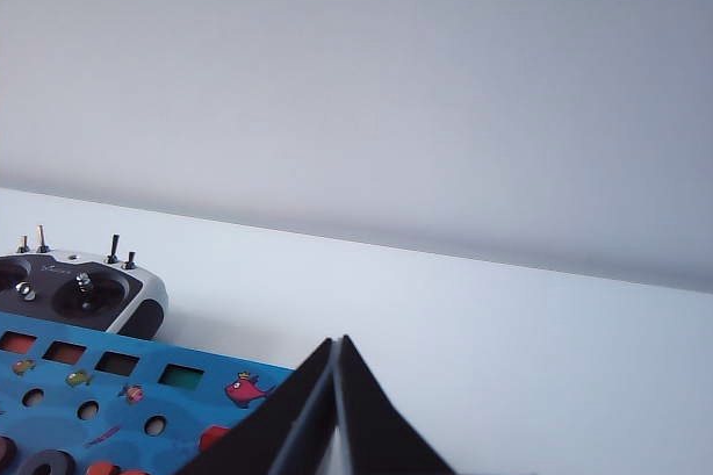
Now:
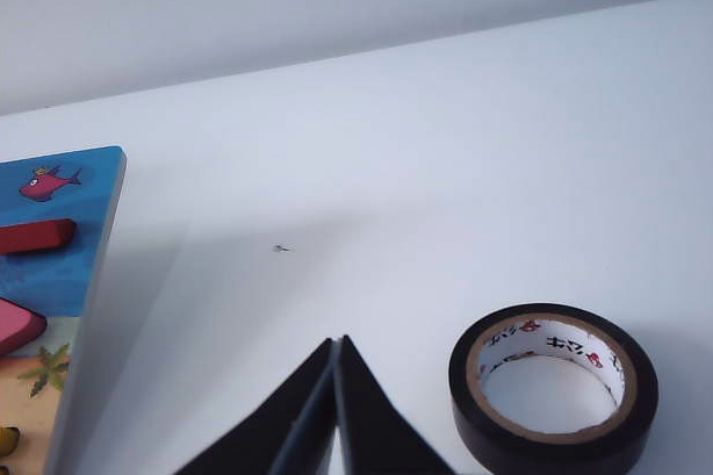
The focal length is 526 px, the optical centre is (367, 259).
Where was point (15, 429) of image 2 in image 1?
out of view
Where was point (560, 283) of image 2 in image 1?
out of view
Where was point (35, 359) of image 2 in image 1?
out of view
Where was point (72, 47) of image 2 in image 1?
[256, 184]
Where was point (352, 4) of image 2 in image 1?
[495, 222]
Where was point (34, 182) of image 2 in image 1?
[238, 386]
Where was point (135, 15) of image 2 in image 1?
[315, 178]
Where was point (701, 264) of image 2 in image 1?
out of view
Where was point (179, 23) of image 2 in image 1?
[347, 194]
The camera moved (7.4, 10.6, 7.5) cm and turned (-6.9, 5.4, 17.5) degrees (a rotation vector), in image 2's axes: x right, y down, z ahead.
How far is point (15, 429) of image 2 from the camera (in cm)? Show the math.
In image 1: out of view, so can't triangulate
Depth by eye: about 19.9 cm
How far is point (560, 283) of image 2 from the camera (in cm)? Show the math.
In image 1: out of view, so can't triangulate
Depth by eye: about 23.9 cm
